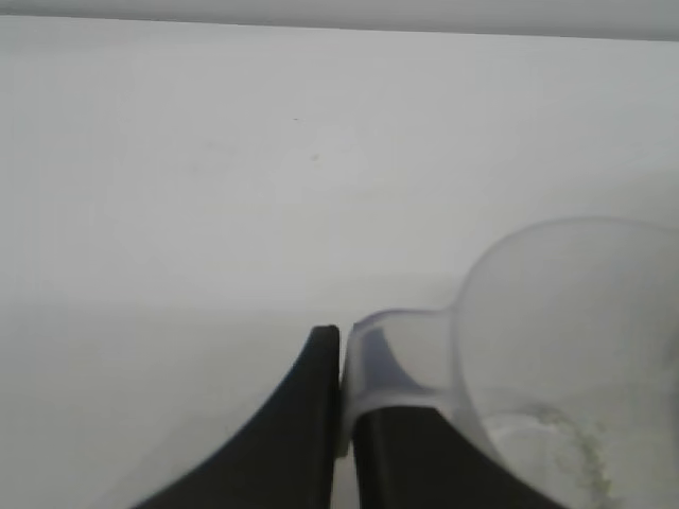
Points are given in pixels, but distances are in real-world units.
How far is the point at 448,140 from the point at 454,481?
218mm

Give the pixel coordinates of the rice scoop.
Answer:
[561, 318]

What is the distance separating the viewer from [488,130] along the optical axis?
27.4 centimetres

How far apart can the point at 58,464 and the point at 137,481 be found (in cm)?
2.2

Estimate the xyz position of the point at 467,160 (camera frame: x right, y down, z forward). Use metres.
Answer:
(0.056, -0.037, 0.255)

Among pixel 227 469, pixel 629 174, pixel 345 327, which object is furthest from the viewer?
pixel 629 174

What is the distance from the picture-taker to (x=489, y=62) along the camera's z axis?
1.091 feet

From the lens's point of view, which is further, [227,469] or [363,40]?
[363,40]

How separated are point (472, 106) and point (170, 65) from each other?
17.0 cm

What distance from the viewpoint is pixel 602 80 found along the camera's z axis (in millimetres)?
319

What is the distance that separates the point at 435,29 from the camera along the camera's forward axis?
38.6 centimetres

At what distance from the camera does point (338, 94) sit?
29.7 cm

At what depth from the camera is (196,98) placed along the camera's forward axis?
286mm

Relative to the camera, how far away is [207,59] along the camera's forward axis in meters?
0.32

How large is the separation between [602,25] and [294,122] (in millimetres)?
250

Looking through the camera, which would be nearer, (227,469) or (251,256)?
(227,469)

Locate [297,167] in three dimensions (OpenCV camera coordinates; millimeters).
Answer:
(-22, -33, 247)

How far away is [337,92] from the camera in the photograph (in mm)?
299
